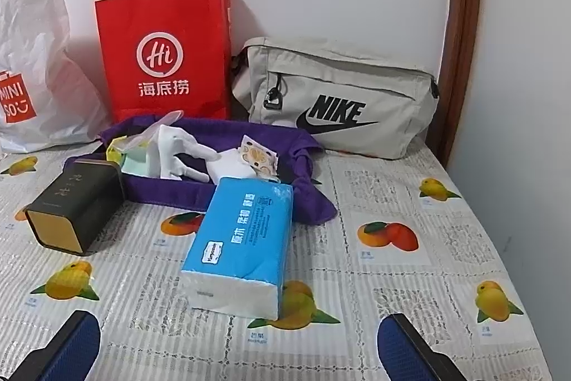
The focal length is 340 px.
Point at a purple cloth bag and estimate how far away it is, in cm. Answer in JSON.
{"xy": [177, 196], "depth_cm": 45.4}
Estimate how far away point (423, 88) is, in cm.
52.6
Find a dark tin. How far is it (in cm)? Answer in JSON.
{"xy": [77, 210], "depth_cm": 36.6}
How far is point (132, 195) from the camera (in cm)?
46.7
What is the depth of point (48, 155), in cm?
59.5
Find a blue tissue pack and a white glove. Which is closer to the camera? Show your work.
Blue tissue pack: at (241, 246), depth: about 31.8 cm
White glove: at (168, 146), depth: about 47.1 cm
Comparison: 31.8 < 47.1
Closer to the camera: blue tissue pack
